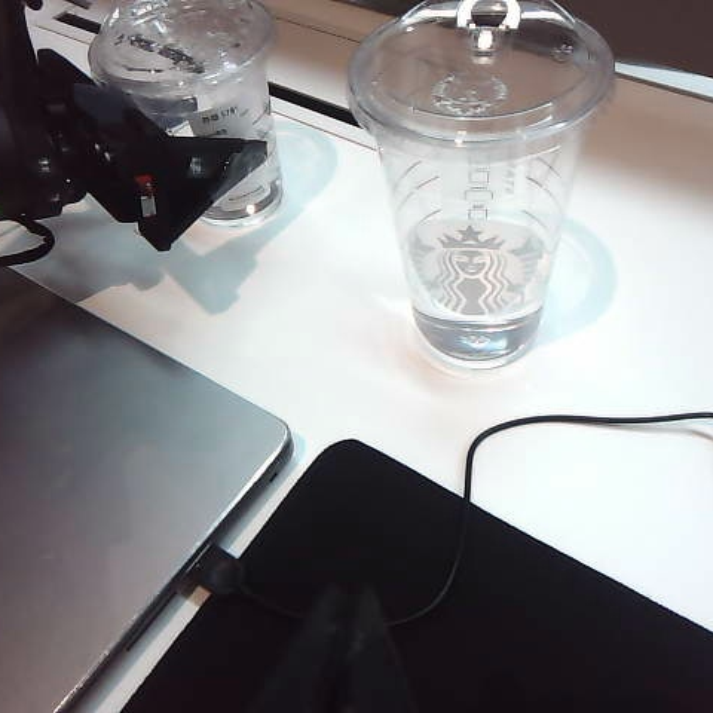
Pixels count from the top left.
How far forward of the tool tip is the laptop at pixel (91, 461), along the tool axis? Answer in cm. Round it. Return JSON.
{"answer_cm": 17}
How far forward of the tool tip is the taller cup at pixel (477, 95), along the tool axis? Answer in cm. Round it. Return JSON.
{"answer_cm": 18}
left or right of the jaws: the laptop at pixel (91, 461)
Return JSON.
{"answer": "left"}
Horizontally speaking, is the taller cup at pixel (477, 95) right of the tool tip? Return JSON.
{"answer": true}
